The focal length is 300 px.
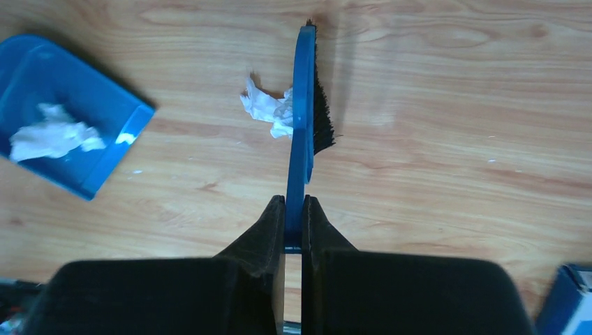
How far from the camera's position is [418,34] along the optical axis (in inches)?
8.32

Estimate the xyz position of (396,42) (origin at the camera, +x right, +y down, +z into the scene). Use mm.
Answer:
(75, -90, 216)

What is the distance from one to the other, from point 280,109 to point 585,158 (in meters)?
0.253

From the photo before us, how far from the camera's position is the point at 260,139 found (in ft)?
0.878

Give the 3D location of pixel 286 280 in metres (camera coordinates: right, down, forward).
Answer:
(-0.002, 0.034, 0.090)

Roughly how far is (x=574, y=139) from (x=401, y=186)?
0.136 metres

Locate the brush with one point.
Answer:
(304,91)

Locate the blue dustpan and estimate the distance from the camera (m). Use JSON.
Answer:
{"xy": [65, 79], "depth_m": 0.257}

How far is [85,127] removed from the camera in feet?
0.866

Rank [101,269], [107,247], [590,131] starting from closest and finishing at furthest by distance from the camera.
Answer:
[101,269] → [590,131] → [107,247]

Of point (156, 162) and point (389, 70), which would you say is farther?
point (156, 162)

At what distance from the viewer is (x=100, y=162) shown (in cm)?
29.7

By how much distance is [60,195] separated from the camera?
1.083 feet

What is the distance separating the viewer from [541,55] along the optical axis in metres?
0.209

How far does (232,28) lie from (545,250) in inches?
14.04

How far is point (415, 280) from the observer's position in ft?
0.106

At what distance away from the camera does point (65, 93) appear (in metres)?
0.262

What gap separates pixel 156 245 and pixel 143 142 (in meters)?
0.138

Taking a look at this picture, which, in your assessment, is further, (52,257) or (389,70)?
(52,257)
